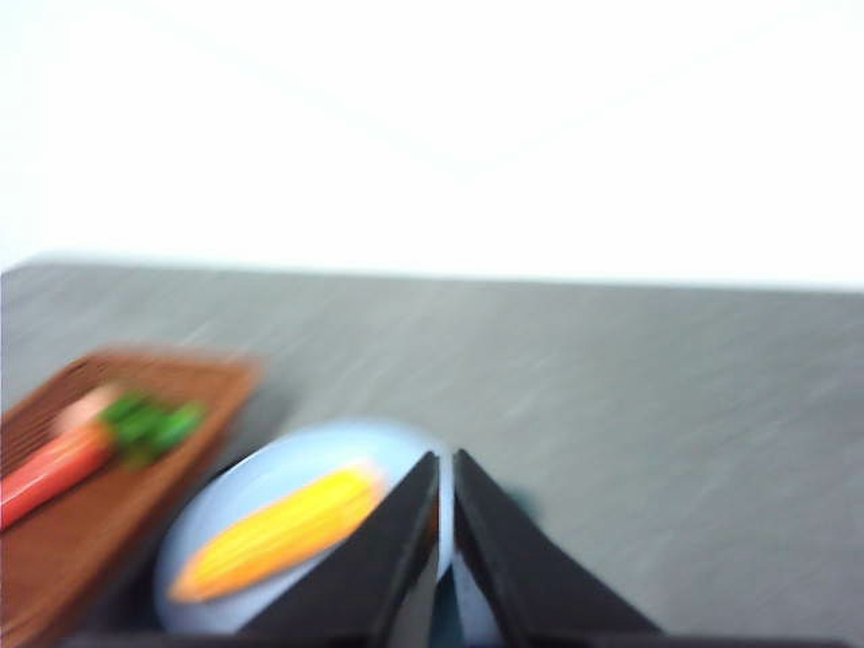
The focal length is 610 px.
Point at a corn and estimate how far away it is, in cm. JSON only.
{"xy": [277, 529], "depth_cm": 40.7}
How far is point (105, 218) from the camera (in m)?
0.89
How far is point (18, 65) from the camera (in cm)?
79.6
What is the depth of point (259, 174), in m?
0.80
